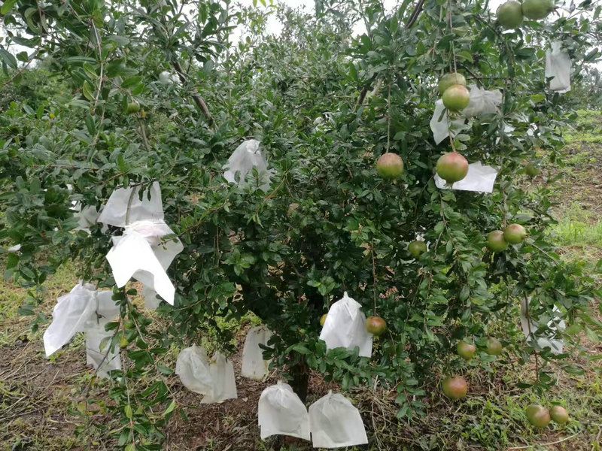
[request] Now determine: the tree trunk or point (393, 240), which is farther from the camera?
[a] point (393, 240)
[b] the tree trunk
[reply] b
[request] I'd like the distance from the camera to the fruit stem near (373, 279).
[a] 0.46 metres
[b] 0.97 metres
[c] 2.03 metres
[d] 4.28 metres
[reply] c
[request] Point (250, 296) vs point (415, 200): is the first one farther from the camera?
[a] No
[b] Yes
[reply] b
